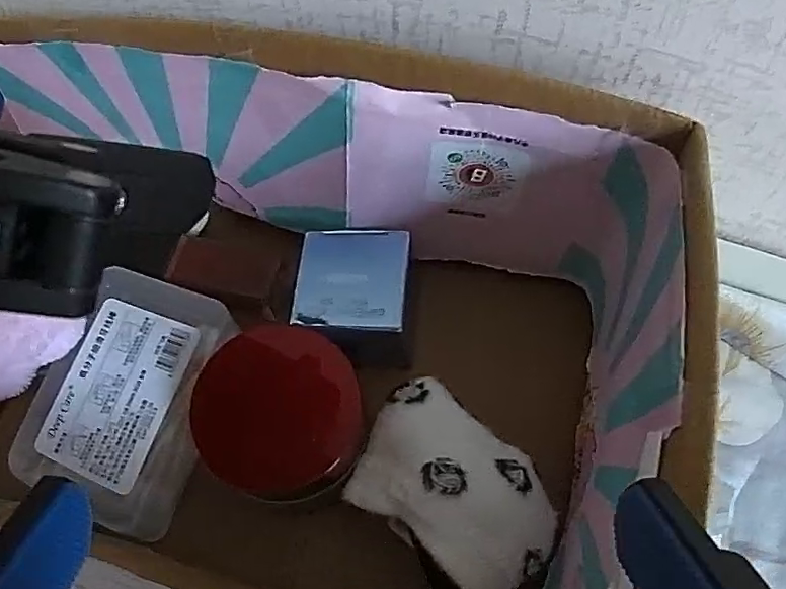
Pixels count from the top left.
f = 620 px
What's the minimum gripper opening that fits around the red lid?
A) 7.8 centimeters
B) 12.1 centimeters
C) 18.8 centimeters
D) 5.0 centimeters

D

